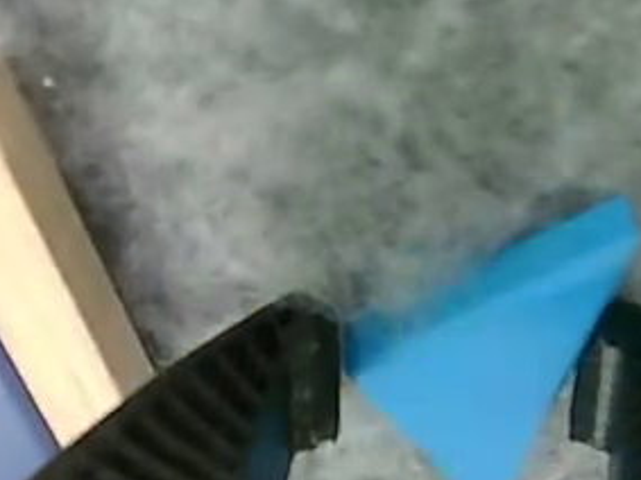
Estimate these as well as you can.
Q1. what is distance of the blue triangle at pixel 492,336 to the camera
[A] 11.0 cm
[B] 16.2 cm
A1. [A] 11.0 cm

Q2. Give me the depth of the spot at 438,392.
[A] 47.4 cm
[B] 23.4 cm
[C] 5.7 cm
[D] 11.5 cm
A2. [D] 11.5 cm

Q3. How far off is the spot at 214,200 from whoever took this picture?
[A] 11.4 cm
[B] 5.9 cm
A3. [A] 11.4 cm

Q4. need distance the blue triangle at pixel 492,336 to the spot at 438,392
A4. 1.0 cm

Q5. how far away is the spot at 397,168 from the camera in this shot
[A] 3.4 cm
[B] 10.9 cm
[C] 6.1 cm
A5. [B] 10.9 cm

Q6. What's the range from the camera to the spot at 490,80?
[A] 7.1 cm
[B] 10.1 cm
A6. [B] 10.1 cm

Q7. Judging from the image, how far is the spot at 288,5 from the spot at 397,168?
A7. 2.1 cm

